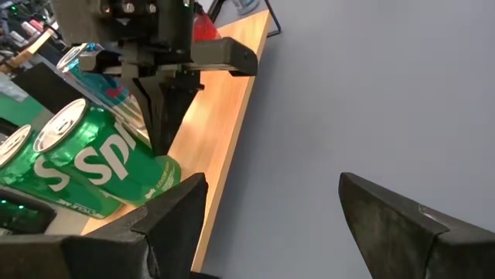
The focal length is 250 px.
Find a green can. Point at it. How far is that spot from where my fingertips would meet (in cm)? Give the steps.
Where the fingertips would meet: pixel (272, 185), depth ~ 11.0 cm
Green can: pixel (85, 142), depth ~ 20.6 cm
Ahead = object depth - fingertip depth = 20.6 - 11.0 = 9.6 cm
Right of the fingertips ~ -14.6 cm
Down from the fingertips ~ -1.9 cm
Total distance = sqrt(ahead**2 + right**2 + down**2) = sqrt(9.6**2 + (-14.6)**2 + (-1.9)**2) = 17.6 cm
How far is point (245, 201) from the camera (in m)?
0.277
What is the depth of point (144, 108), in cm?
23.4
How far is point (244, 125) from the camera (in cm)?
35.3
